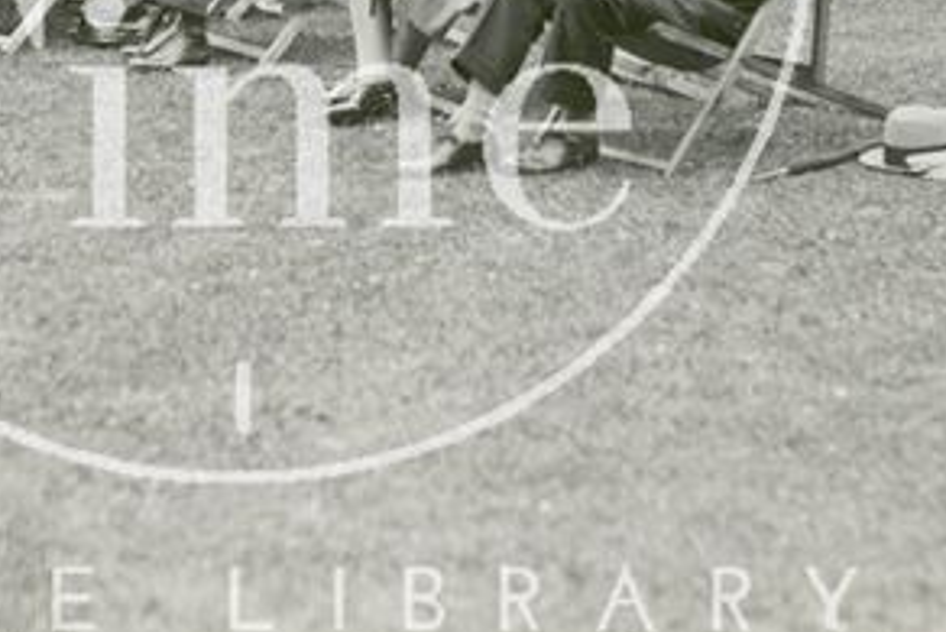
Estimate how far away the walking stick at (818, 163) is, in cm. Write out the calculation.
Edges: (754, 182), (880, 145)
Physical size ≈ 37.1 cm
Apparent size = √((880 − 754)² + (182 − 145)²) = 131 px
Focal length ≈ 2620 px
Distance from the camera = focal length × physical size ÷ apparent size = 2620 × 37.1 ÷ 131 = 742.0 cm
